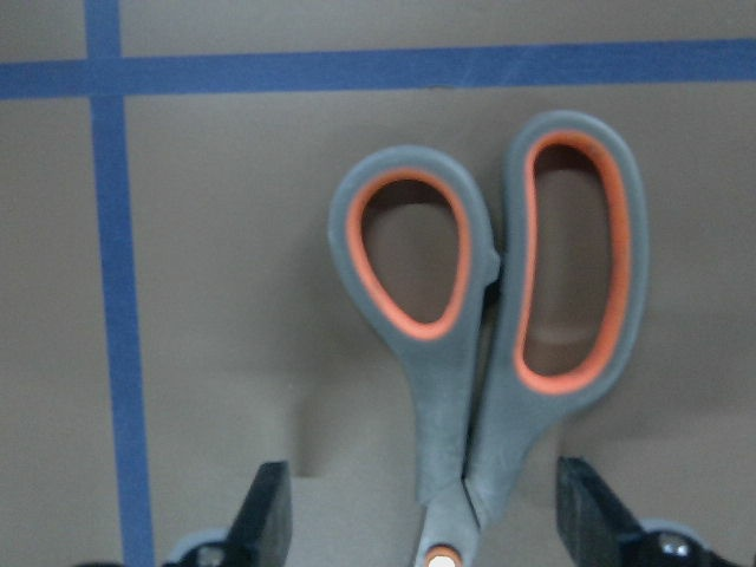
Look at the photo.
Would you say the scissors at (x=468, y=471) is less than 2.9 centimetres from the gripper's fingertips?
yes

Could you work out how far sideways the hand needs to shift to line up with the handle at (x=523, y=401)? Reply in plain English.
It comes to 2.5 centimetres to the right.

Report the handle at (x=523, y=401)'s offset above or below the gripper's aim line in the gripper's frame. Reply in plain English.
About 3.0 centimetres up.

